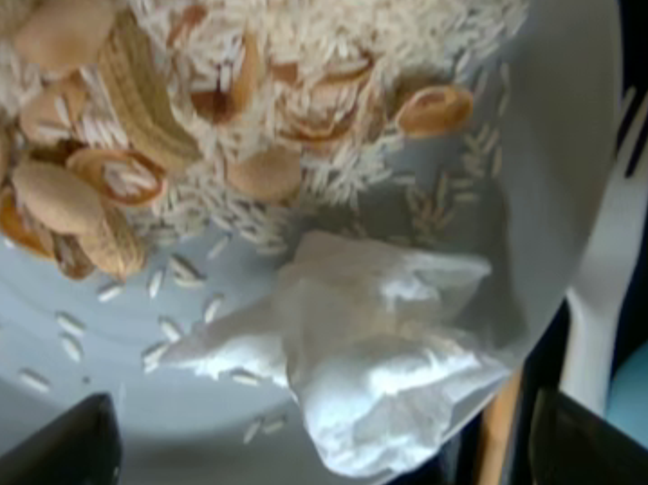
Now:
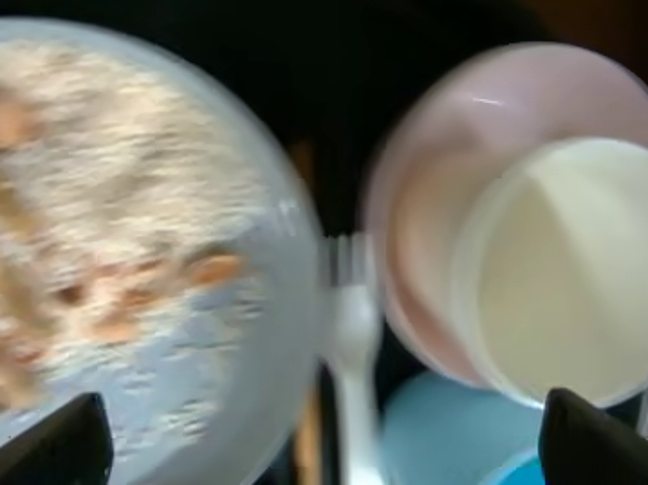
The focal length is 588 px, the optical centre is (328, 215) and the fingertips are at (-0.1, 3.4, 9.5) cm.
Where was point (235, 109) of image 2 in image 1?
out of view
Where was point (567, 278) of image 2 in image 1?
out of view
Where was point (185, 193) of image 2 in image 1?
out of view
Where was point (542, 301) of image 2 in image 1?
out of view
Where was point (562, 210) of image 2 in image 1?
out of view
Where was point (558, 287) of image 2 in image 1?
out of view
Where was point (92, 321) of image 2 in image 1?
[239, 156]
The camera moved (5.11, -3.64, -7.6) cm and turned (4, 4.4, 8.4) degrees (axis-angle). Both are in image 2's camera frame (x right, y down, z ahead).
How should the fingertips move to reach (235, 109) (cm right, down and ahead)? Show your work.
Match in image 1: out of view, so can't triangulate
Depth by eye ≈ 19.6 cm
Right of the camera = (x - centre x) * depth / focal length = (235 - 328) * 19.6 / 588 = -3.1 cm
Down from the camera = (y - centre y) * depth / focal length = (109 - 215) * 19.6 / 588 = -3.5 cm
From the fingertips = (right, down, depth) - fingertips = (-3.1, -3.5, 19.6) - (-0.1, 3.4, 9.5) = (-3.0, -6.9, 10.1) cm
Between the fingers? no
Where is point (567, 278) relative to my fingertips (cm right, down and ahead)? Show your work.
Match in image 1: out of view, so can't triangulate
Depth by eye ≈ 17.0 cm
Right of the camera = (x - centre x) * depth / focal length = (567 - 328) * 17.0 / 588 = 6.9 cm
Down from the camera = (y - centre y) * depth / focal length = (278 - 215) * 17.0 / 588 = 1.8 cm
From the fingertips = (right, down, depth) - fingertips = (6.9, 1.8, 17.0) - (-0.1, 3.4, 9.5) = (7.0, -1.6, 7.5) cm
Between the fingers? no
